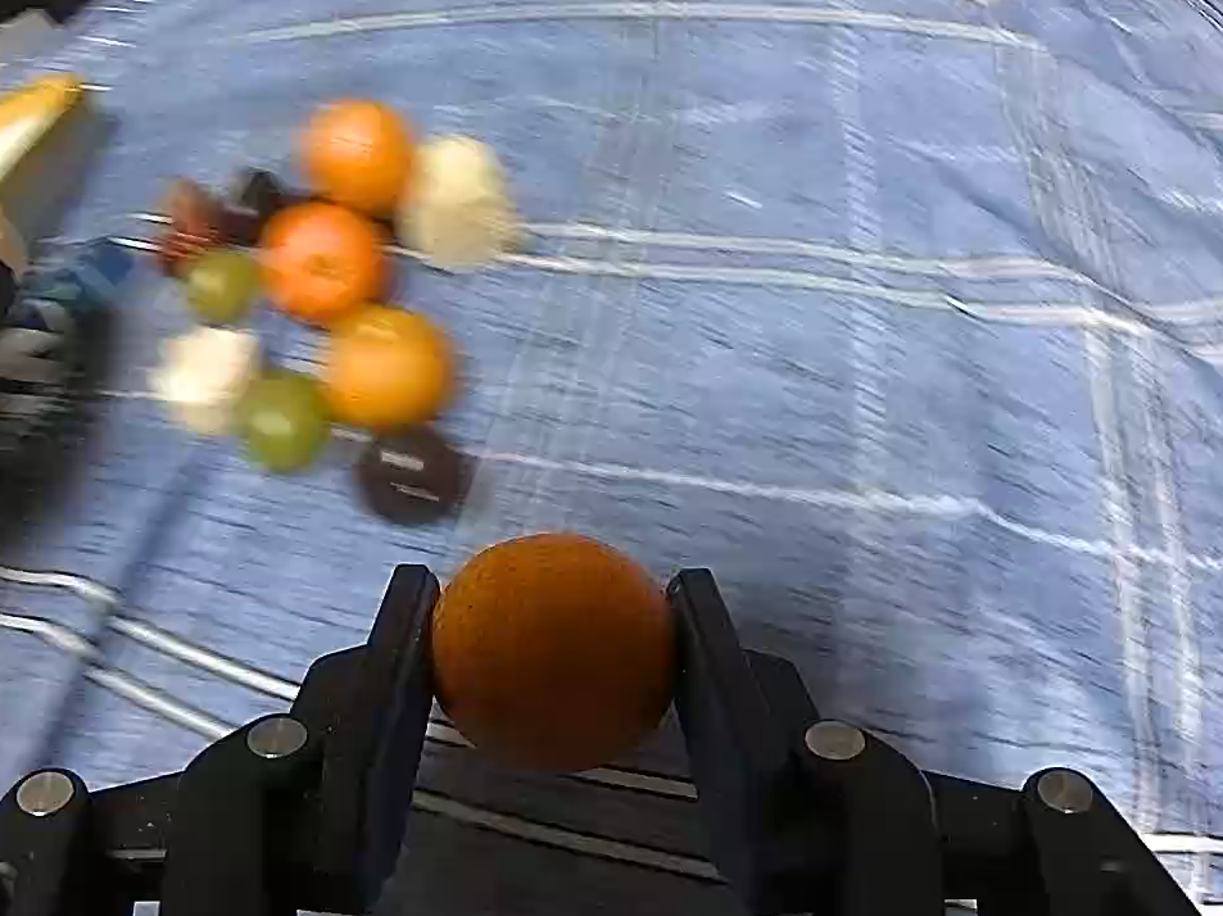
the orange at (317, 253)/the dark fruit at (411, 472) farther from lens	orange
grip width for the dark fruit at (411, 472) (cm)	3
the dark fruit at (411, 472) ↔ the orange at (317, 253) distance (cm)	8
